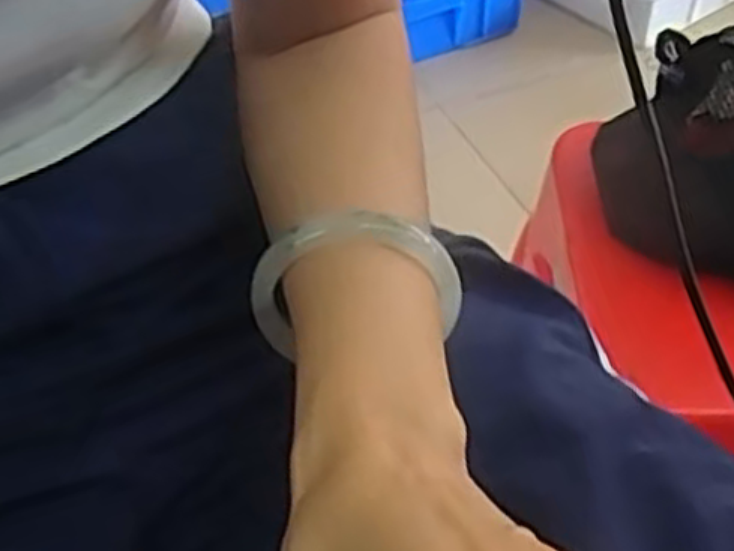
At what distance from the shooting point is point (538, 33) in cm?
194.6

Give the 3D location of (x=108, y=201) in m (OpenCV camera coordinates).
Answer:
(-0.088, -0.025, 0.358)

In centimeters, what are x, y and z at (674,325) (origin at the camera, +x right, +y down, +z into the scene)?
(19.1, 3.1, 62.7)

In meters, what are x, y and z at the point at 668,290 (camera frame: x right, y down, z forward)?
(0.190, 0.009, 0.634)

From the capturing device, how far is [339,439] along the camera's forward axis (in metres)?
0.26

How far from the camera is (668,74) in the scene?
26.44 inches

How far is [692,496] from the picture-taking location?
40.9 cm

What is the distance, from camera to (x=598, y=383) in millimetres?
445

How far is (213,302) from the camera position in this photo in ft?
1.34

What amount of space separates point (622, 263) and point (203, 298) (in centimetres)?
33.5

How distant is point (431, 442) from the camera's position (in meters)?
0.27

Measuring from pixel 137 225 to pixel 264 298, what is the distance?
0.06 metres

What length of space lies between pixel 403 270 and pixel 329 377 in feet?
0.18

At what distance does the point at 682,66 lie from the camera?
2.141 feet

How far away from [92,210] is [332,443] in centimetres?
14.2

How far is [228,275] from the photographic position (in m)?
0.40

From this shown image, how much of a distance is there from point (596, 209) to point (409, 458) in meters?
0.44
